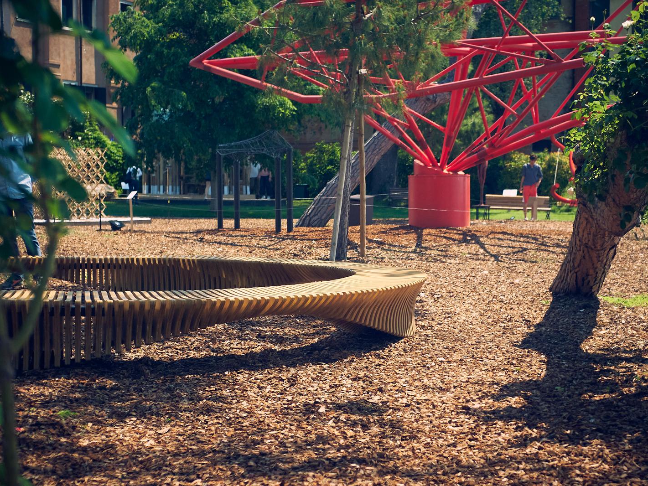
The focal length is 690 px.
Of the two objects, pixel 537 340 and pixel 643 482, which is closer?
pixel 643 482

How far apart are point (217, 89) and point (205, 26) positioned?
6.57 ft

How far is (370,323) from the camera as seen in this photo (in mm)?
4900

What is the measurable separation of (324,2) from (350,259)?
3.49 meters

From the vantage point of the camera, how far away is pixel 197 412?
11.7 feet

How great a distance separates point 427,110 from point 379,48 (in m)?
7.72

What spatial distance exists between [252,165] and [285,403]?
925 inches

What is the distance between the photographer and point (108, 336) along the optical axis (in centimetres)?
411

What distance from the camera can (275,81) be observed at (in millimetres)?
8427

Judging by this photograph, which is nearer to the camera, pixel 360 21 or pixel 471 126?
pixel 360 21

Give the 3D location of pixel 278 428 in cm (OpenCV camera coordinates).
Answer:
(-22, 91, 338)

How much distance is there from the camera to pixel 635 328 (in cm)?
582

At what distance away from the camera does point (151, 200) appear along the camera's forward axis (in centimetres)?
2542

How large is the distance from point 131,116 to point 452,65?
69.1 ft

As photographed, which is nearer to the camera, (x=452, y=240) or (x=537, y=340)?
(x=537, y=340)

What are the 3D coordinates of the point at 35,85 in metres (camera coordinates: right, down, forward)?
(-0.48, -0.26, 1.14)

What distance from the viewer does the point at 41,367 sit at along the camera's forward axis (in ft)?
13.4

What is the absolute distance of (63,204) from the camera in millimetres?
1317

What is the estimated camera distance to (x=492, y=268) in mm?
9066

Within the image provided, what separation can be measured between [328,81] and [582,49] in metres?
5.00

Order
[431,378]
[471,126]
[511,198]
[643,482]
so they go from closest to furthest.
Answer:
[643,482], [431,378], [511,198], [471,126]

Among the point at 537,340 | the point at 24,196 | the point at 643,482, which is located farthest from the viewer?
the point at 537,340

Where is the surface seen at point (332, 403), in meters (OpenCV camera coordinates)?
(0.05, 0.89, 3.81)
